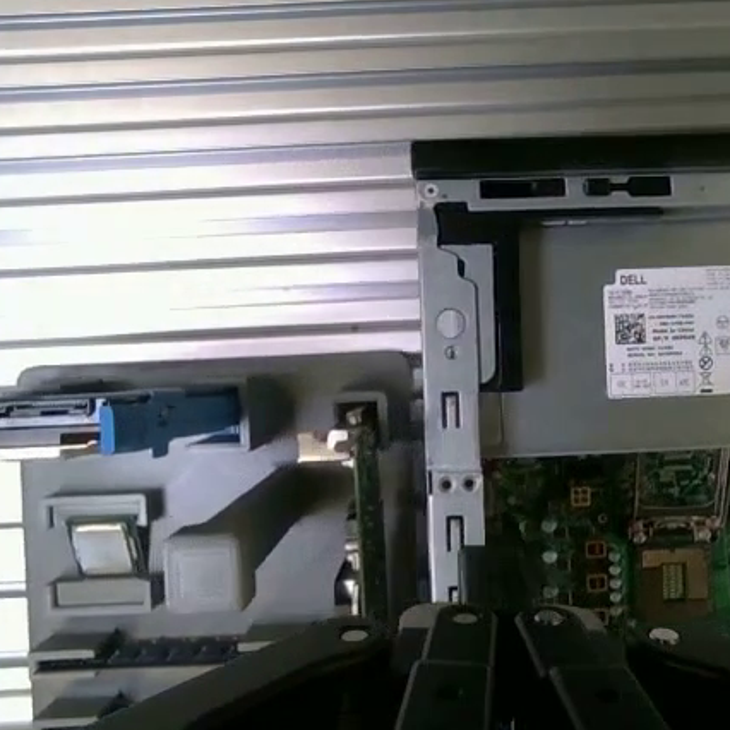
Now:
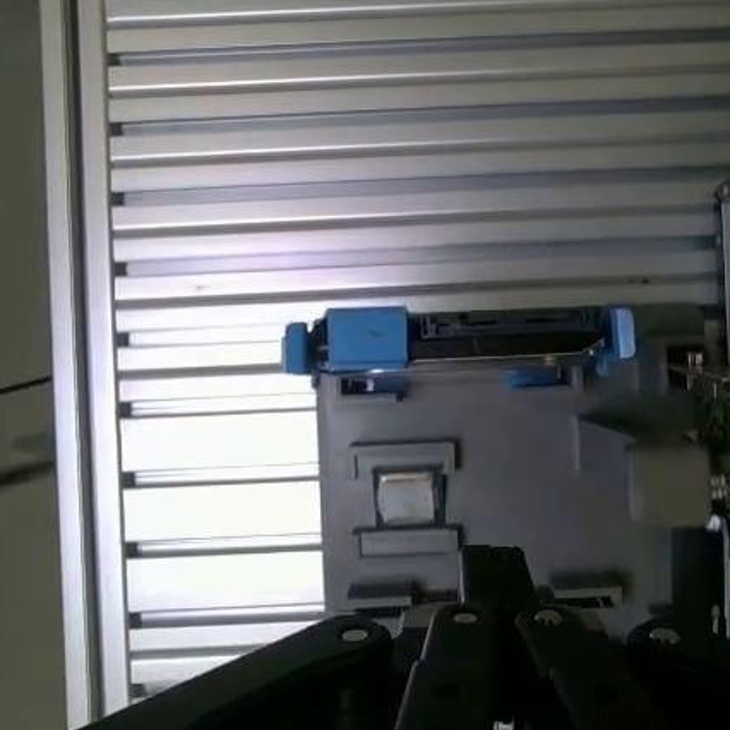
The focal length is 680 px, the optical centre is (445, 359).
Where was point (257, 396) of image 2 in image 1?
out of view
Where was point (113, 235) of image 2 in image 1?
out of view
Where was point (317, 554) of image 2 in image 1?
[31, 598]
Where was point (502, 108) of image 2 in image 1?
[212, 154]
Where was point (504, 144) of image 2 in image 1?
[213, 190]
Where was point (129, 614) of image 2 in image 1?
out of view
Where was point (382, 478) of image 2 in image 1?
[78, 528]
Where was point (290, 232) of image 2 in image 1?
[1, 279]
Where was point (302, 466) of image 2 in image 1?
[15, 512]
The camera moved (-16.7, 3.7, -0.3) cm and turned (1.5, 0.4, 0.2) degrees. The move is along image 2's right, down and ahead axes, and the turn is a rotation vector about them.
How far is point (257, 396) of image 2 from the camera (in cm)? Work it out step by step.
In image 1: out of view, so can't triangulate
Depth by eye ≈ 38.0 cm
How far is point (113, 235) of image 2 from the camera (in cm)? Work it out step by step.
In image 1: out of view, so can't triangulate
Depth by eye ≈ 38.3 cm
